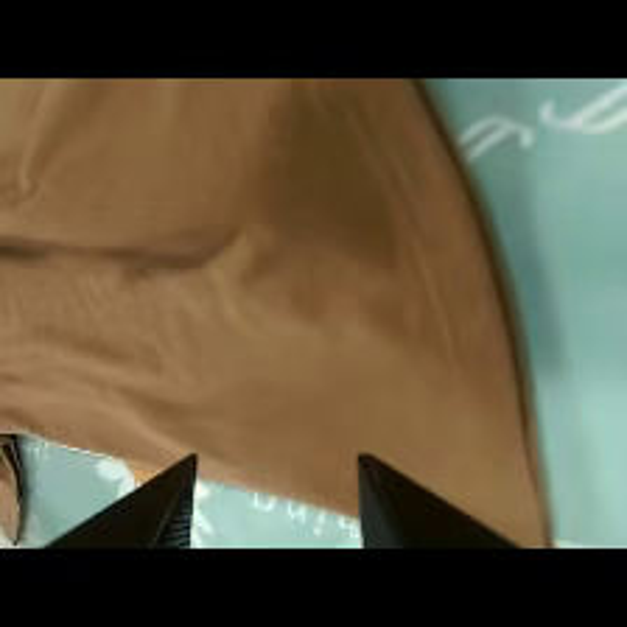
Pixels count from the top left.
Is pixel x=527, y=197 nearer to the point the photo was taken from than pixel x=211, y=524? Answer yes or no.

yes

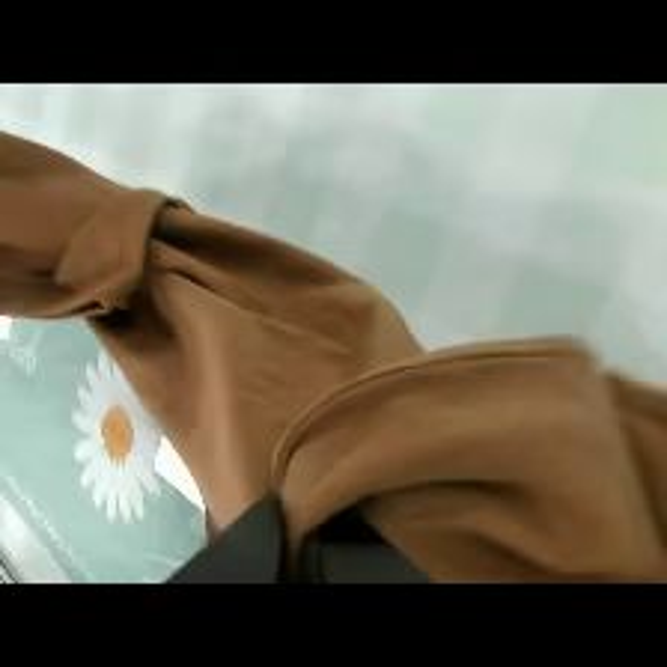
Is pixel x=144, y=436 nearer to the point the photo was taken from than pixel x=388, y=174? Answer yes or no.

no

